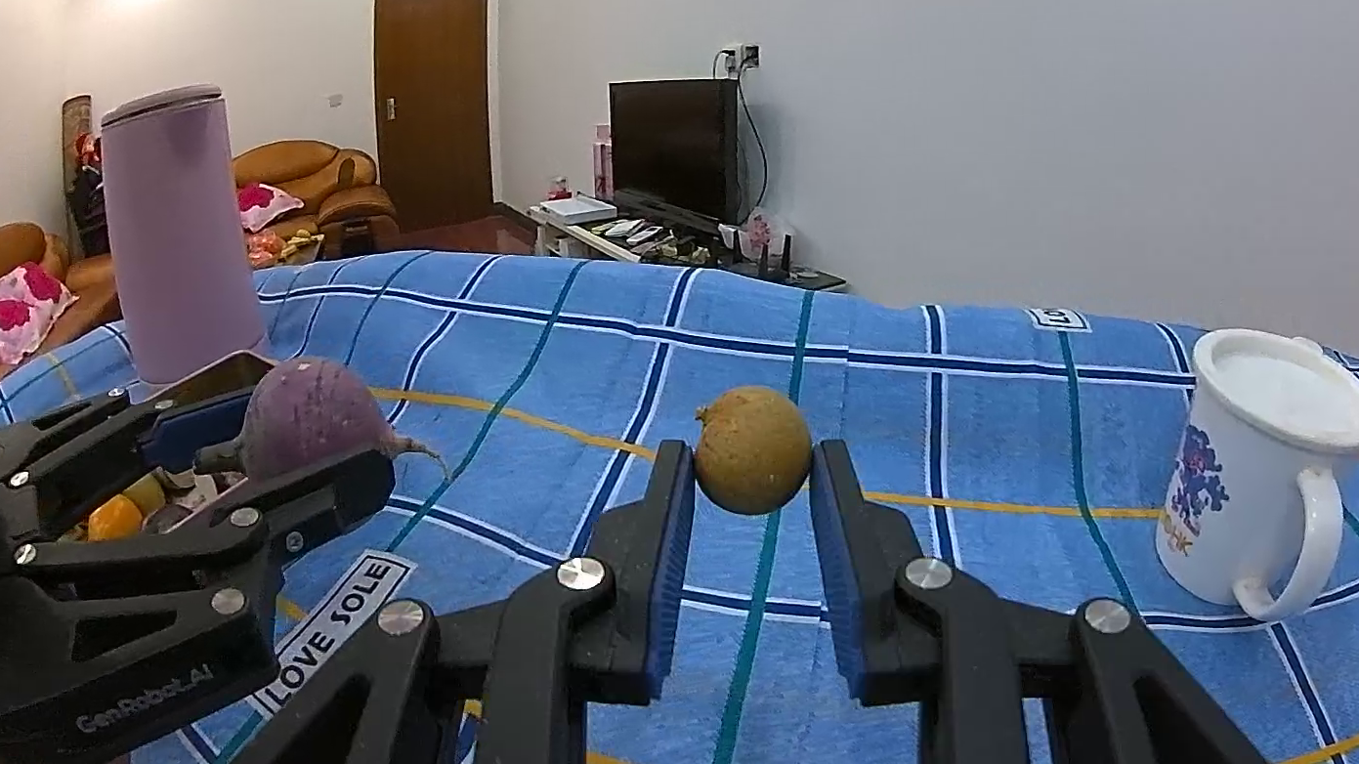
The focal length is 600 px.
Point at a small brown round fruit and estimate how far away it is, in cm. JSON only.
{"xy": [752, 448], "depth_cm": 11.3}
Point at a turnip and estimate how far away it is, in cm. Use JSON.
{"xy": [310, 422], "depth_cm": 12.1}
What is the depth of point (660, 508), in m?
0.095
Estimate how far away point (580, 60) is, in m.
2.739
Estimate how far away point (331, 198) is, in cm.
295.1
